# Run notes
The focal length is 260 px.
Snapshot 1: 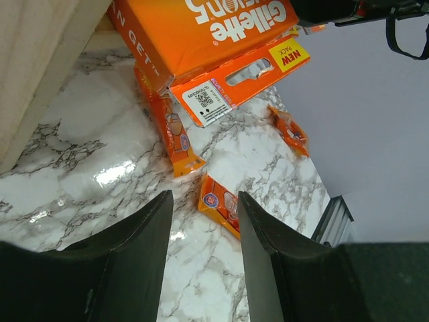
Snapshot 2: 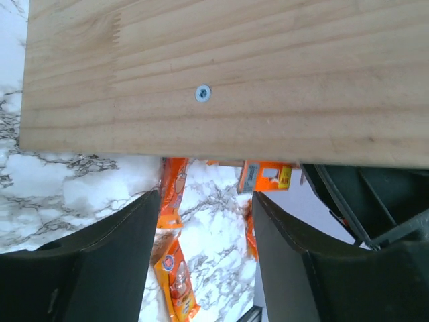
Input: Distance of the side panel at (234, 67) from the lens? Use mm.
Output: About 136 mm
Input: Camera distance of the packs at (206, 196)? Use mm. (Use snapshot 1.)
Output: About 406 mm
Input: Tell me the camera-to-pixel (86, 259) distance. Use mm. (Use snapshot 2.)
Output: About 67 mm
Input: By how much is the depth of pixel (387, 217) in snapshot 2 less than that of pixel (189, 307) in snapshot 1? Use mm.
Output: 162 mm
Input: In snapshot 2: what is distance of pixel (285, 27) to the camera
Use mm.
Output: About 123 mm
